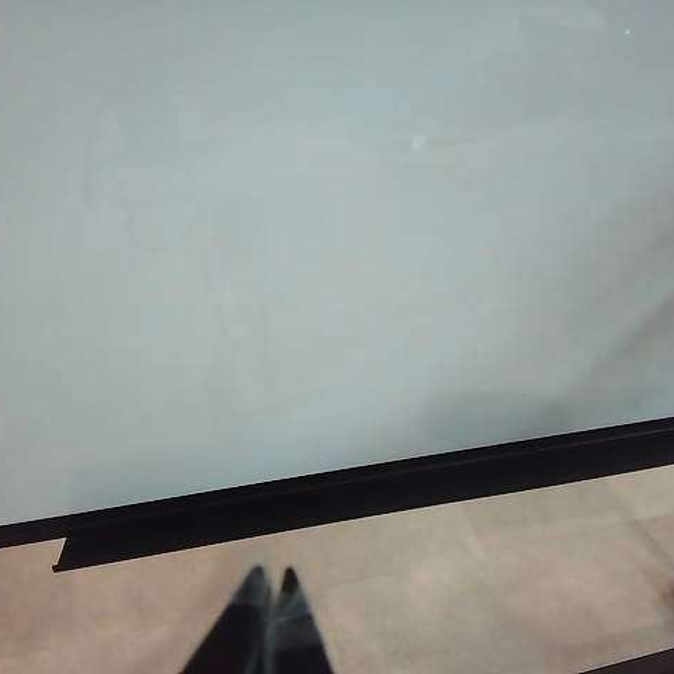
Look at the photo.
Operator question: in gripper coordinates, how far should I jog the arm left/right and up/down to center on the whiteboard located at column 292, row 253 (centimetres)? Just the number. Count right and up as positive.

[-1.2, -3.2]

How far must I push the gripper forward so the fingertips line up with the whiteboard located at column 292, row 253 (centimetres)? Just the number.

21.9

